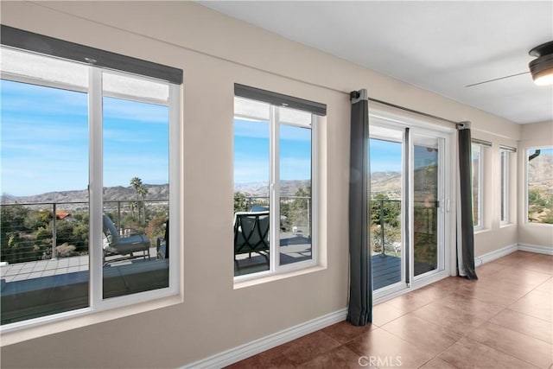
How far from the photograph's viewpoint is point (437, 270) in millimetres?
4070

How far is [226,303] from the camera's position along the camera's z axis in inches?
80.8

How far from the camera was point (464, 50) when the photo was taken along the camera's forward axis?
2.57m

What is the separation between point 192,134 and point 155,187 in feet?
1.59

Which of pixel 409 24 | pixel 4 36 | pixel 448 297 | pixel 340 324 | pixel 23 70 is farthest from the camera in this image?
pixel 448 297

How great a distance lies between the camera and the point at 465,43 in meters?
2.44

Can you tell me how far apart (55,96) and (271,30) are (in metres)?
1.67

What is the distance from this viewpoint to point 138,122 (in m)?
1.92

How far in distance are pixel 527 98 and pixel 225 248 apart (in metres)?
4.99

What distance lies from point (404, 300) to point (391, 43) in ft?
9.61

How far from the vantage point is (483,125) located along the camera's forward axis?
470cm

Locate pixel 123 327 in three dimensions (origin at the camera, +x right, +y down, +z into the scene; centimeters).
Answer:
(-98, 92, 168)

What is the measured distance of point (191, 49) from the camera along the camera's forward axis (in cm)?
191

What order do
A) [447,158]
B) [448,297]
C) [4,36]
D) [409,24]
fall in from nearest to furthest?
[4,36] < [409,24] < [448,297] < [447,158]

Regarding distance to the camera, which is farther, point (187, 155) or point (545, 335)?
point (545, 335)

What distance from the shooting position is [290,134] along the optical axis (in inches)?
102

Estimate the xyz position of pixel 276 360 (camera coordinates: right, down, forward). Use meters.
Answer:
(0.00, 1.43, 2.11)

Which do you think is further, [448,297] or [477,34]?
[448,297]

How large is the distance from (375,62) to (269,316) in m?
2.76

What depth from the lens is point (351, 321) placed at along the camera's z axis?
267 centimetres

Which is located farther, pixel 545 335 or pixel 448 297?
pixel 448 297

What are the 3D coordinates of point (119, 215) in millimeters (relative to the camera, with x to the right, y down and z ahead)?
(-1116, 221, 1855)

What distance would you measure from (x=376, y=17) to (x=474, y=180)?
4426 millimetres
